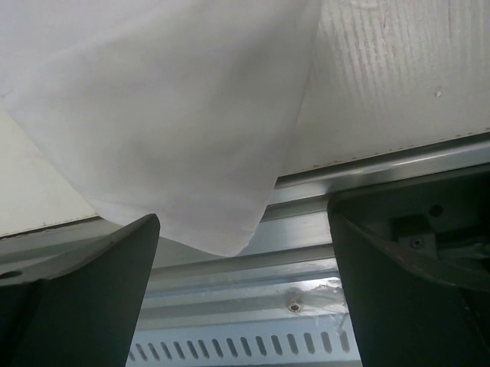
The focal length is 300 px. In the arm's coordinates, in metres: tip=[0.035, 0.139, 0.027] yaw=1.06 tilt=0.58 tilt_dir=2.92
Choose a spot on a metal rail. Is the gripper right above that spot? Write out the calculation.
Metal rail: at (321, 267)
Going straight down, the gripper lands at: (250, 206)
Error right in the picture ~ 0.042 m
Error up in the picture ~ -0.035 m
Picture right, in the arm's axes = (cos(yaw), sin(yaw)) = (cos(1.06), sin(1.06)) = (0.489, 0.872)
Picture up, in the arm's axes = (-sin(yaw), cos(yaw)) = (-0.872, 0.489)
Move = error right * picture right + error up * picture up = 0.042 * (0.489, 0.872) + (-0.035) * (-0.872, 0.489) = (0.051, 0.020) m
New position = tip + move = (0.035, 0.139) + (0.051, 0.020) = (0.086, 0.159) m
Distance to move = sqrt(0.051**2 + 0.020**2) = 0.055 m
Lined up (within 0.02 m)? 0.055 >= 0.02, so no
